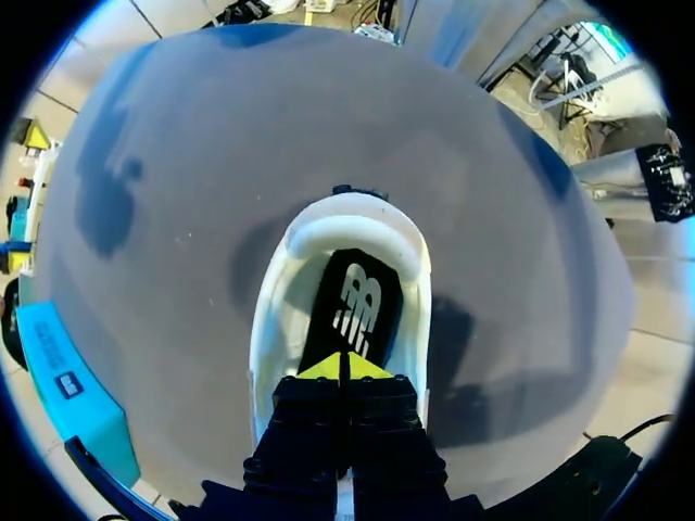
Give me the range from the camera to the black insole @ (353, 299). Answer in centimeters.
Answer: That's 14.3 centimeters.
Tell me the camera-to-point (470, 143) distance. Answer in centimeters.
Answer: I'd say 18.5 centimeters.
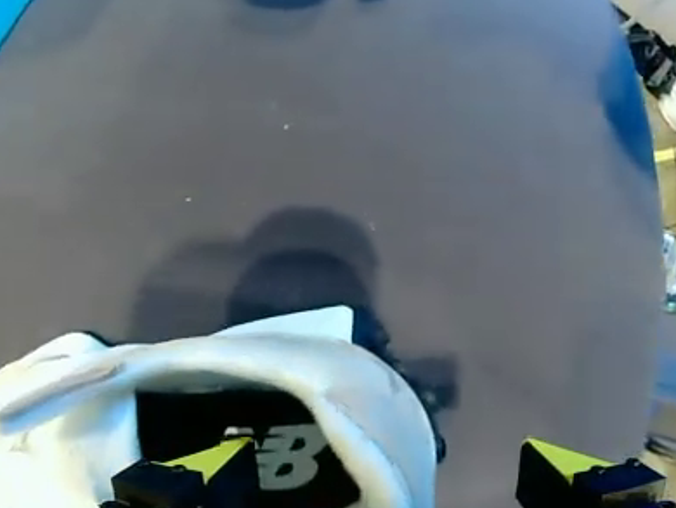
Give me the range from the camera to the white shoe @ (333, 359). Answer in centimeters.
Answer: That's 10.2 centimeters.
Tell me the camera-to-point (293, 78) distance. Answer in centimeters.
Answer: I'd say 20.8 centimeters.
